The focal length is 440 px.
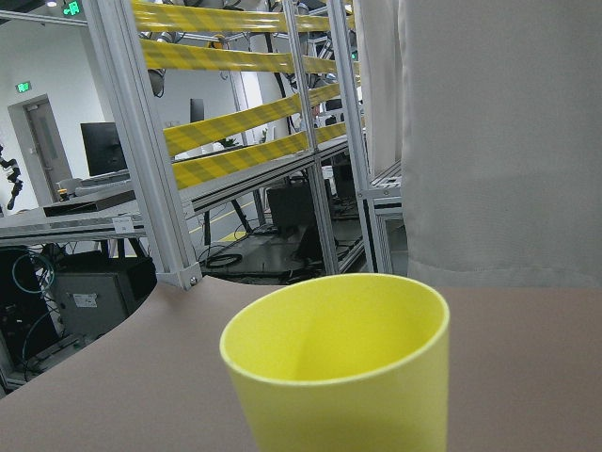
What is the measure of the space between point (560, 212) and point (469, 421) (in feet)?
2.493

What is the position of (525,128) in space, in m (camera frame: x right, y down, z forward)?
(0.427, -0.189, 0.831)

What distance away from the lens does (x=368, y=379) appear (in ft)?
0.382

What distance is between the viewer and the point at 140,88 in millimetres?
408

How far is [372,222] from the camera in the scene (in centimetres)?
101.9

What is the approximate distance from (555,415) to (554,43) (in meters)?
0.770

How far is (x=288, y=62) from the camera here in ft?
7.198

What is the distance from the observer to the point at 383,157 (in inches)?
47.70

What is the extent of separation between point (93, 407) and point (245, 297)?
161 mm

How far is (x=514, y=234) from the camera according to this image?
889mm

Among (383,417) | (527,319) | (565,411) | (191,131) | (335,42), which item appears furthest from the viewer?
(191,131)

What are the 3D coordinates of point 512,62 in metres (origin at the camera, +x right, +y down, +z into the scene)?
(0.393, -0.307, 0.811)

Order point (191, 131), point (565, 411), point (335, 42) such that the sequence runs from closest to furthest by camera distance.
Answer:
point (565, 411), point (335, 42), point (191, 131)

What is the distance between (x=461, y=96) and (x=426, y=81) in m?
0.074

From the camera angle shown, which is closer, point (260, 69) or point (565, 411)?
point (565, 411)

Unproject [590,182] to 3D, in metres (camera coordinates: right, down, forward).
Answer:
(0.531, -0.084, 0.799)

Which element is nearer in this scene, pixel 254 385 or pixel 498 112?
pixel 254 385

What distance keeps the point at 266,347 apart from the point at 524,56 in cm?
83.8

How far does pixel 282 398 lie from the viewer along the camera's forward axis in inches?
4.78

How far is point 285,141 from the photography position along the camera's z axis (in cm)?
210.6

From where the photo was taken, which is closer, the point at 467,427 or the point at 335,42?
the point at 467,427

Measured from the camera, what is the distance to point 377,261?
104.1cm

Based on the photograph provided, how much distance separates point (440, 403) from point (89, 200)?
5.800 ft
